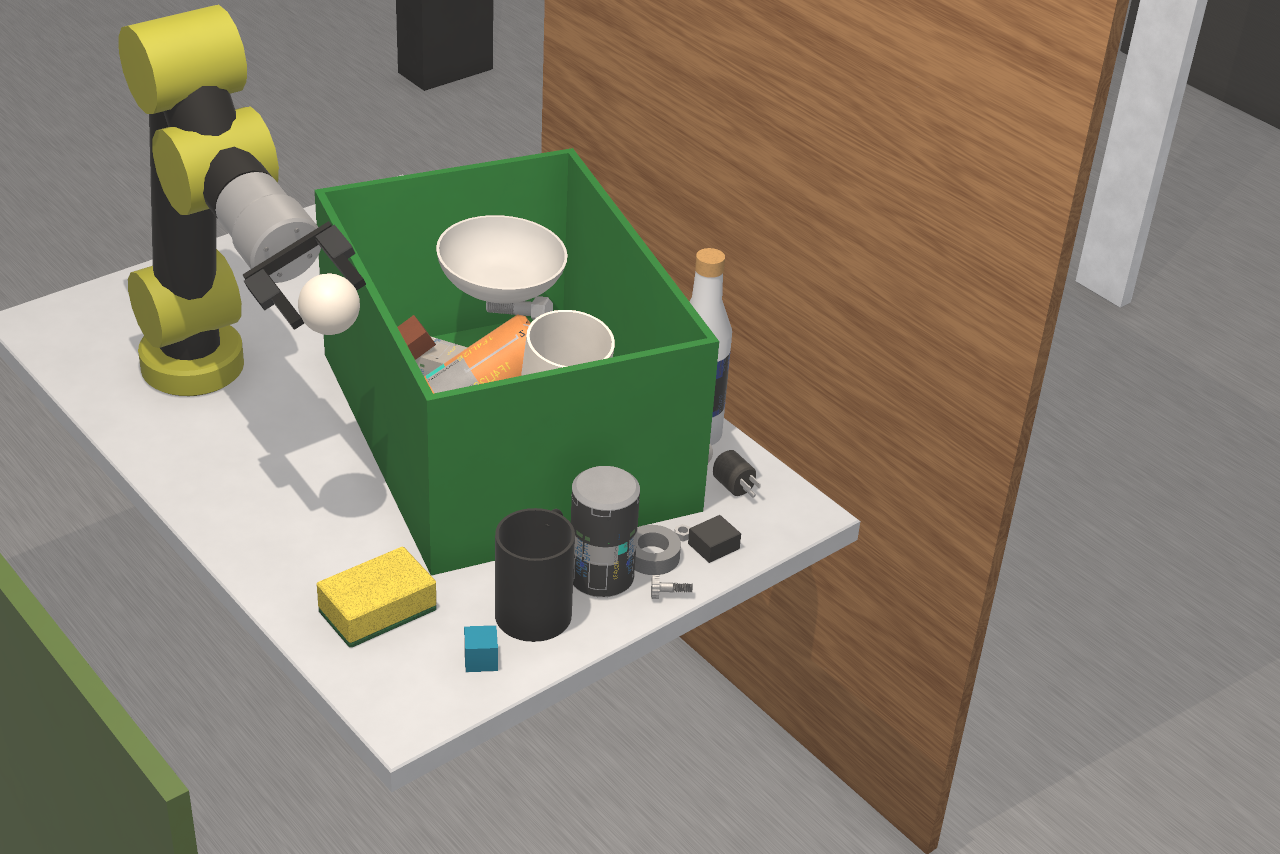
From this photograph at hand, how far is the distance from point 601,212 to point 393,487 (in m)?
0.381

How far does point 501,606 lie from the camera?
1.814 metres

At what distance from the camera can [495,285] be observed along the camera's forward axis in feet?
6.745

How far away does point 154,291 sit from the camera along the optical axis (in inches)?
79.73

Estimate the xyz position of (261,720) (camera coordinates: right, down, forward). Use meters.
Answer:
(-0.537, 0.416, 2.674)

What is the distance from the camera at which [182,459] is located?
2012 mm

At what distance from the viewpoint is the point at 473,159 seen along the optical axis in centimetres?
394.8

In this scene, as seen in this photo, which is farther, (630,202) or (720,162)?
(630,202)

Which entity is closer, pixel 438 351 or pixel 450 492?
pixel 450 492

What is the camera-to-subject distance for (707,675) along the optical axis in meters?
2.790

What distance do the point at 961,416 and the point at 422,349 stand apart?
621mm

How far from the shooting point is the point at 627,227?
2.012m

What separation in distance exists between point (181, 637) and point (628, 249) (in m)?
1.145

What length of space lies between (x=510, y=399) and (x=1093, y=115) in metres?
0.640

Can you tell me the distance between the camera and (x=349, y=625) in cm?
178.3

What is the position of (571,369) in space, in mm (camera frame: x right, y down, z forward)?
(-66, -55, 1804)

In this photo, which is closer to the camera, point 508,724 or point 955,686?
point 508,724
